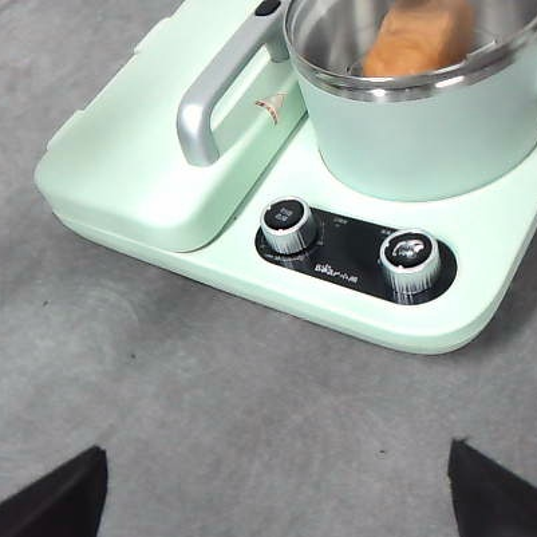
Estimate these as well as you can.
Give the two-axis move, ignoring depth, that centers the gripper on the orange-brown potato.
Right: 7.9 cm; up: 9.5 cm.

After a 42 cm push forward along its pointing axis, is the end effector still shy of the orange-brown potato? Yes or no?
No.

